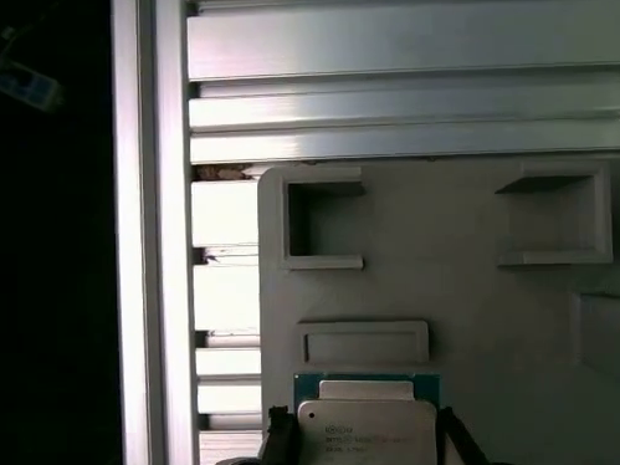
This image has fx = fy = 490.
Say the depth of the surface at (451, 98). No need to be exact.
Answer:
The camera is 23 cm from the surface at (451, 98).
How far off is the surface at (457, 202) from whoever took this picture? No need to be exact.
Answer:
Looks like 22 cm.
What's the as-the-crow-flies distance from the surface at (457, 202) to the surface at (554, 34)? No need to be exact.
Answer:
That's roughly 9 cm.
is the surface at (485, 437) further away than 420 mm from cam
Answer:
no
